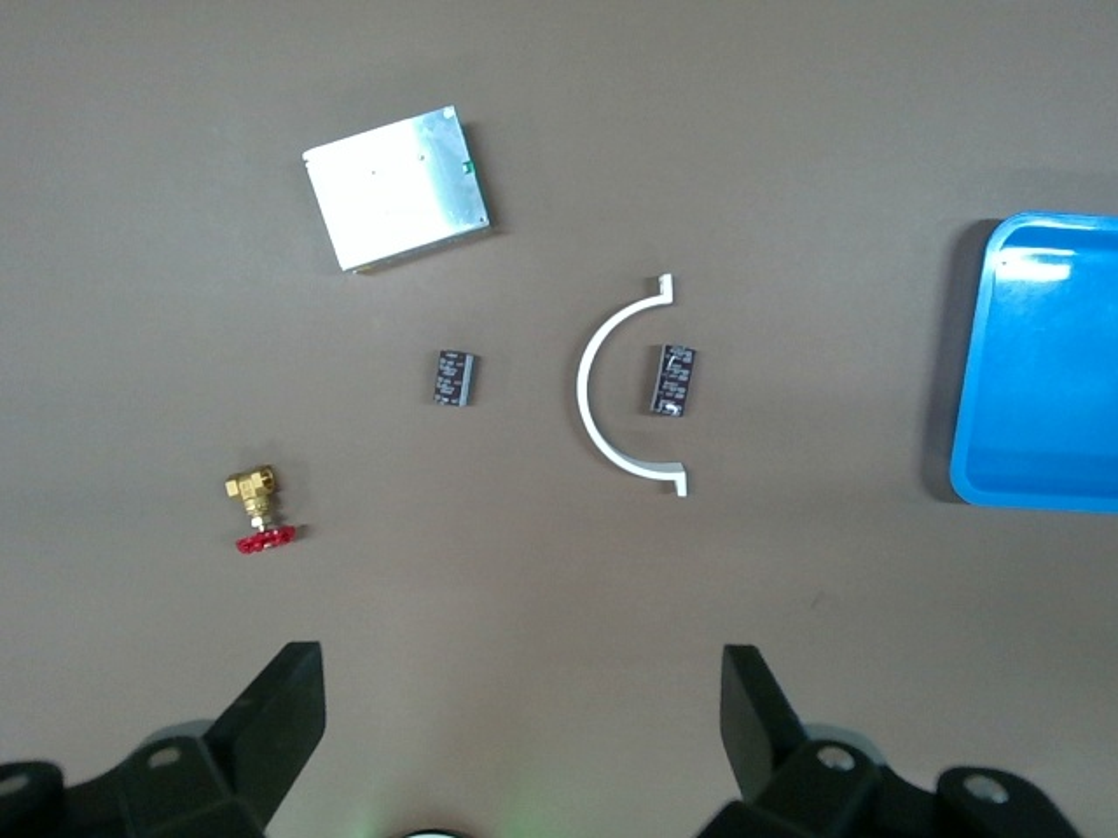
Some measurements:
Imagine someone sliding the white curved bracket over to the metal plate located at (397,191). Right or left, in the image?
Answer: Left
Given the metal plate located at (397,191), is the white curved bracket down or up from it in the picture?
Answer: Down
Would the metal plate located at (397,191) be too wide to fit between fingers spread 6.1cm apart?
Answer: Yes
